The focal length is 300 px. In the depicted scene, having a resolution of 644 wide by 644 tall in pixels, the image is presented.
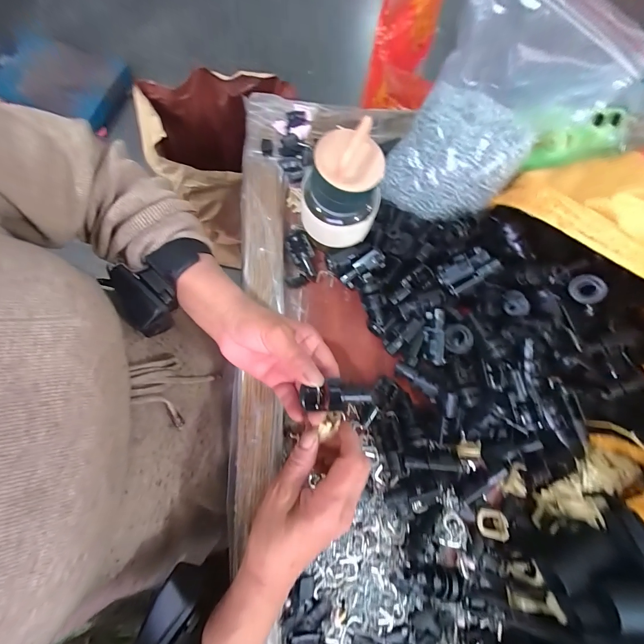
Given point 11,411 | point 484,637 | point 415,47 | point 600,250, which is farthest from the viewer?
point 415,47

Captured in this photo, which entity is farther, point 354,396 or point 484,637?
point 484,637

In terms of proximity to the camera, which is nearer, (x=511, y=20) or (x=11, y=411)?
(x=11, y=411)

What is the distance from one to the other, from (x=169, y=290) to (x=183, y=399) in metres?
0.106

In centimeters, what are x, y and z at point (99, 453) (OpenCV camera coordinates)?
(-14.1, 8.3, 19.1)

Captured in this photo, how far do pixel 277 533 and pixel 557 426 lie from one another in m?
0.273

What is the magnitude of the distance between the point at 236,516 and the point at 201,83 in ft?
2.531

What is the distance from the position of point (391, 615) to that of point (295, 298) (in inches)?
12.50

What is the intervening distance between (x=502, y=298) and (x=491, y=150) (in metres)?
0.141

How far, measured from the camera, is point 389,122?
1.176 ft

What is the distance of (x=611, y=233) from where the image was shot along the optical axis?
0.785 feet

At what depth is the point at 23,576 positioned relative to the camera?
0.151 metres

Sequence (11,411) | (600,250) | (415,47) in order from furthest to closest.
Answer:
(415,47)
(600,250)
(11,411)

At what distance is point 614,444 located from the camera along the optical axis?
0.277 metres

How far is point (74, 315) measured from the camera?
19.2 centimetres

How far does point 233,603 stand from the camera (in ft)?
0.677

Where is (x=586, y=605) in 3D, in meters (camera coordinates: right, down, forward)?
(0.213, 0.229, 0.244)

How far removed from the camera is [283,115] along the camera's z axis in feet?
1.213

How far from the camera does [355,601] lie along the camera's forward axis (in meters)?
0.281

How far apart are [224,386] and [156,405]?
8.1 cm

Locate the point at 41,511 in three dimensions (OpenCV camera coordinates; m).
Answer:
(-0.147, 0.100, 0.159)

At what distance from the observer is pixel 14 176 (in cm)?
19.9

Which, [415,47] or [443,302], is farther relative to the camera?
[415,47]
